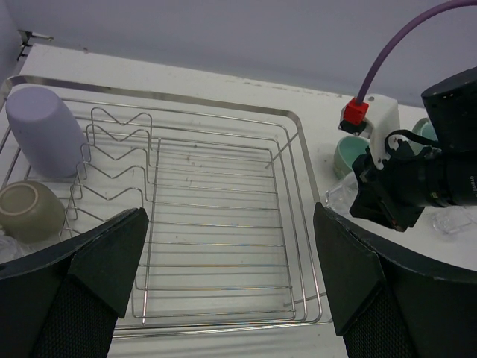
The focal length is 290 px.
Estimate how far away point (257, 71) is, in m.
0.663
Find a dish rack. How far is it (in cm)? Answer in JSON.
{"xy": [219, 171], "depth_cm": 49.6}
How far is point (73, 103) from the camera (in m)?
0.495
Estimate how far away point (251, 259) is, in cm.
43.0
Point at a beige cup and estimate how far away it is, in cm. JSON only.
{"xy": [32, 212], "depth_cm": 31.3}
